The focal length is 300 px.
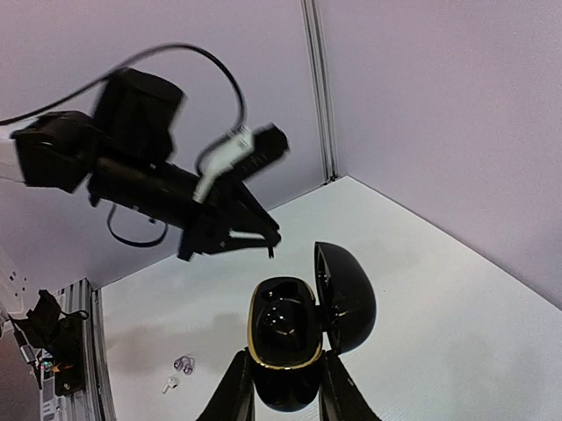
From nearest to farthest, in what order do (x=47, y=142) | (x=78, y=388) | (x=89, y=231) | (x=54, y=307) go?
(x=47, y=142) < (x=78, y=388) < (x=54, y=307) < (x=89, y=231)

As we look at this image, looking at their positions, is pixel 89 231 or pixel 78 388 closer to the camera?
pixel 78 388

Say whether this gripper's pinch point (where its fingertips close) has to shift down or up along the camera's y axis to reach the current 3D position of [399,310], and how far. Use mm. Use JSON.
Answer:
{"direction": "down", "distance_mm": 110}

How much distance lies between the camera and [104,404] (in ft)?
1.173

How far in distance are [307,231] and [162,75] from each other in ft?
1.489

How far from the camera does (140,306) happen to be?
0.536 m

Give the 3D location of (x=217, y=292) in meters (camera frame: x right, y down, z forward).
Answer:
(-0.123, 0.157, 0.544)

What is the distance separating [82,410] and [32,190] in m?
0.449

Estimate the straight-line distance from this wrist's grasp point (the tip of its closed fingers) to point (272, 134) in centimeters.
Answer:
19.6

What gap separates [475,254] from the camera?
49.8 cm

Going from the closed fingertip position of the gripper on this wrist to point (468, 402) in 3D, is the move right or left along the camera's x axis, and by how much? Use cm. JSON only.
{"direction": "right", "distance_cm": 24.7}

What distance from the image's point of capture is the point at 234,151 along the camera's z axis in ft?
0.837

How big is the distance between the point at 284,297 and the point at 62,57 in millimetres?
616

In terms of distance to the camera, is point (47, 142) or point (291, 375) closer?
point (291, 375)

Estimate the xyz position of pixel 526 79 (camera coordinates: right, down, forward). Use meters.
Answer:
(0.344, -0.184, 0.297)

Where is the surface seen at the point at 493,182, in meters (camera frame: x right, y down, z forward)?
(0.359, -0.046, 0.424)

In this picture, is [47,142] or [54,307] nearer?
[47,142]

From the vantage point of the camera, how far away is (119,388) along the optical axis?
0.386 m

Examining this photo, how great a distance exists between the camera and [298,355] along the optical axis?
77 millimetres

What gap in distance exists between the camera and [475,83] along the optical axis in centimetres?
37.7

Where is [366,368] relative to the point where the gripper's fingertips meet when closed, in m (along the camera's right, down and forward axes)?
(0.118, 0.173, 0.279)

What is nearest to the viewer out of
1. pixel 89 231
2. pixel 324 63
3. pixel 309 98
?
pixel 89 231

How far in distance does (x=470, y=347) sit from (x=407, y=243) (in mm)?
252

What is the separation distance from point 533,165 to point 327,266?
45.0cm

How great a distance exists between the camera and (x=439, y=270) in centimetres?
49.0

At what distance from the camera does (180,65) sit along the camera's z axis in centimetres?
54.4

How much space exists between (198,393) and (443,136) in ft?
1.950
